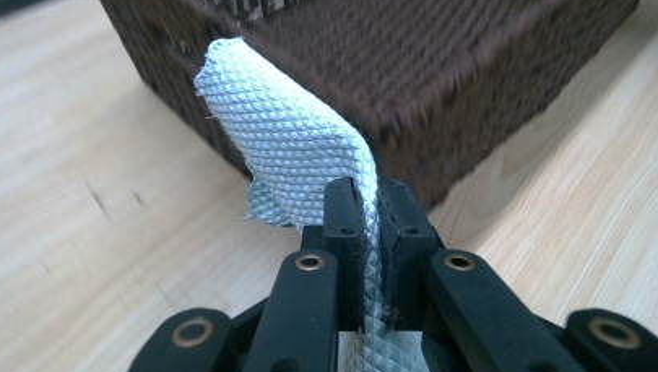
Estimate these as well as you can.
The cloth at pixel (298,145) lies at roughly 4.5 in from the camera.
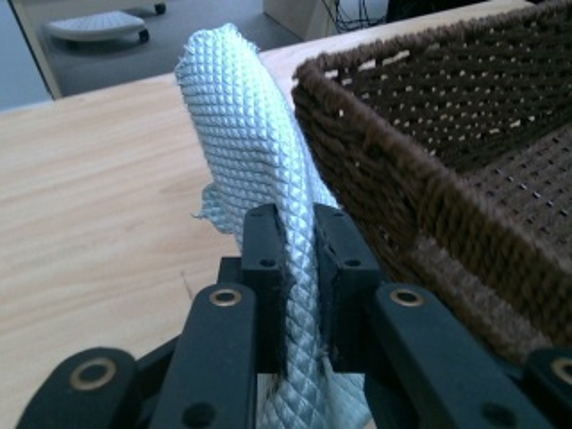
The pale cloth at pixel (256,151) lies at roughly 4.1 in from the camera.
